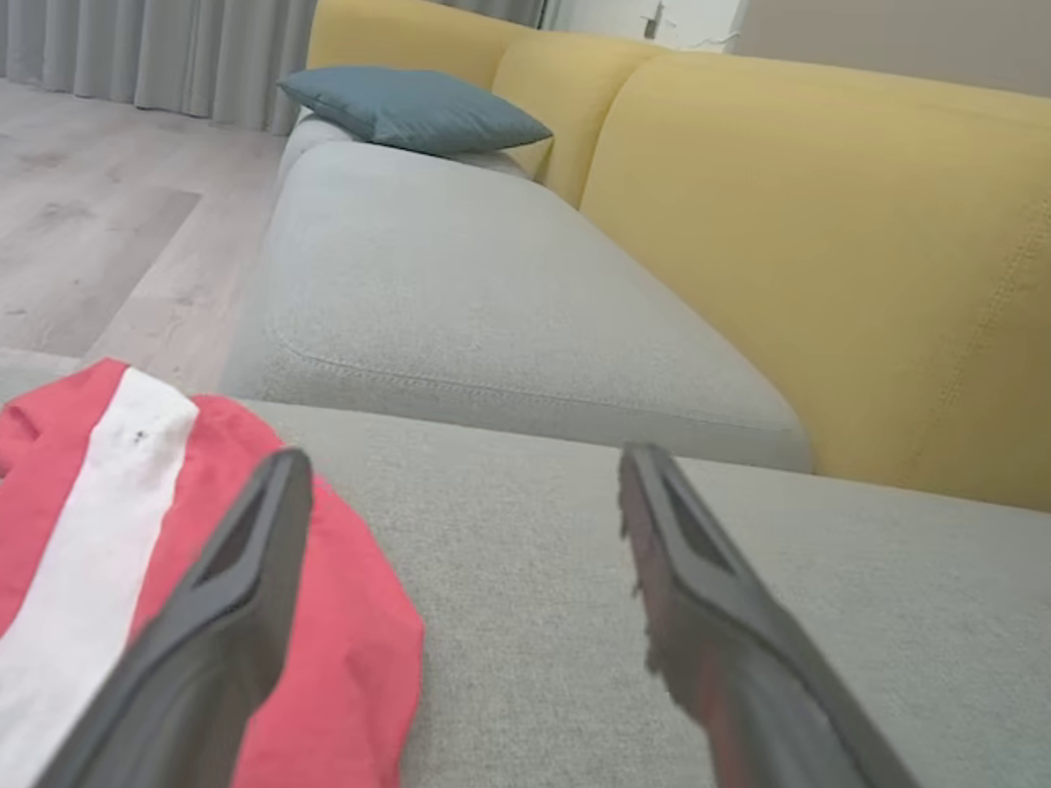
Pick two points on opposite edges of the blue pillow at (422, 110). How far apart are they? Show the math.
Physical span ≈ 64.3 cm
Opposite edges: (280, 82), (550, 136)
Apparent span = √((550 − 280)² + (136 − 82)²) = 275 px
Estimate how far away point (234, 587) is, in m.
0.08
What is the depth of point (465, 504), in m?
0.41
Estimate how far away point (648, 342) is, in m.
0.80
